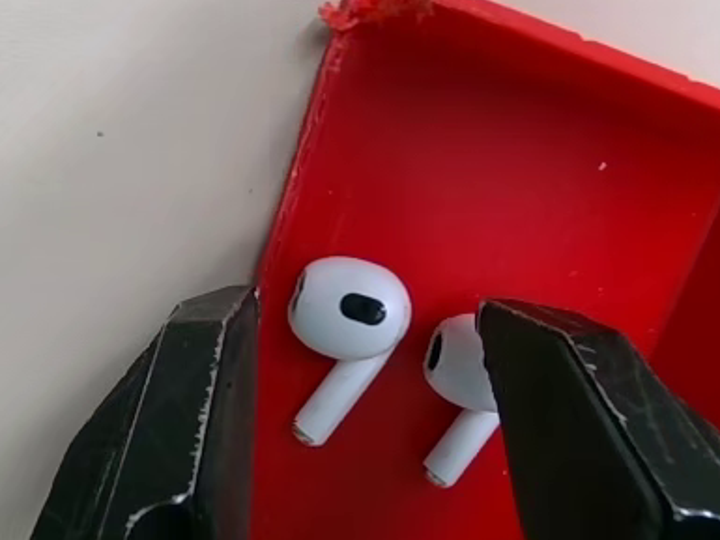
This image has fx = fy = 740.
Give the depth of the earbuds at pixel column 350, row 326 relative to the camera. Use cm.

10.4 centimeters

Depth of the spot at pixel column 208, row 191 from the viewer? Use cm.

11.0 centimeters

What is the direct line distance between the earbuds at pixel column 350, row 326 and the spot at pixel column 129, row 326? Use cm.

3.5 centimeters

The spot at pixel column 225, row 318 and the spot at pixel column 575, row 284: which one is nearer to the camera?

the spot at pixel column 225, row 318

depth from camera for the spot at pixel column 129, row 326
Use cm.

11.2 centimeters

